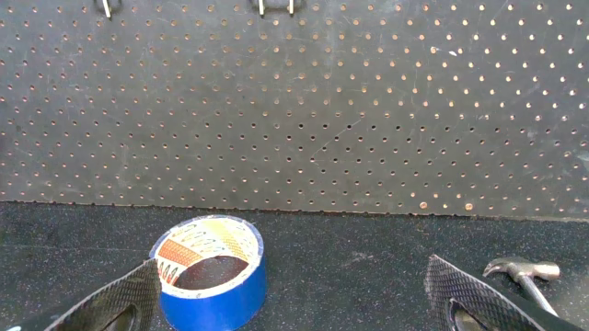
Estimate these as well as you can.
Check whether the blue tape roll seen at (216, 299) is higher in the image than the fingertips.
No.
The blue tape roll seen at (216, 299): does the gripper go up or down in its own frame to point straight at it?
To aim directly at the blue tape roll seen at (216, 299), the end effector must shift, in its own frame, down.
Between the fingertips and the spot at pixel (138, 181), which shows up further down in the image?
In the image, the fingertips appear further down.
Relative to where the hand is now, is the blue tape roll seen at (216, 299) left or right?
The blue tape roll seen at (216, 299) lies to the gripper's left.
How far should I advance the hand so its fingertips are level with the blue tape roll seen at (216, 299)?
In the gripper's forward direction, the gap from the tips to the blue tape roll seen at (216, 299) measures 6.7 centimeters.
